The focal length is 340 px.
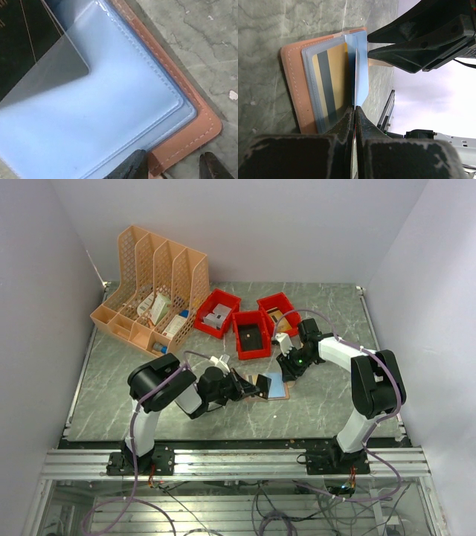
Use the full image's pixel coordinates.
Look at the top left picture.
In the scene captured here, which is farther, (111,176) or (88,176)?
(88,176)

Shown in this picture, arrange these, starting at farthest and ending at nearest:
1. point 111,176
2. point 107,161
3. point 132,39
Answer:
point 107,161 > point 132,39 > point 111,176

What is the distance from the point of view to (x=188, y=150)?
5.68 inches

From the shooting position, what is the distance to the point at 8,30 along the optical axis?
5.60 inches

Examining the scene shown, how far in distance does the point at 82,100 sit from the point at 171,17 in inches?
2.05

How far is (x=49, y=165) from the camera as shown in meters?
0.170

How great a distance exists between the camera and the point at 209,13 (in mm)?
127

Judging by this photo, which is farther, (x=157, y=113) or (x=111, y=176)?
(x=157, y=113)

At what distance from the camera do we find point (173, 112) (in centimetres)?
13.9

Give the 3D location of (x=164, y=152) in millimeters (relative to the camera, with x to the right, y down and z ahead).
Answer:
(20, 28, 147)

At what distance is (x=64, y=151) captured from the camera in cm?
16.4

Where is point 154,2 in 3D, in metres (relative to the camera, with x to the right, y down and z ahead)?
(0.014, -0.034, 0.135)

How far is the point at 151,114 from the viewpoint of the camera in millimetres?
142

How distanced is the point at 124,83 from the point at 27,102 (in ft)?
0.153

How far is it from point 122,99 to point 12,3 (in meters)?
0.054

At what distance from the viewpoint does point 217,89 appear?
134 millimetres
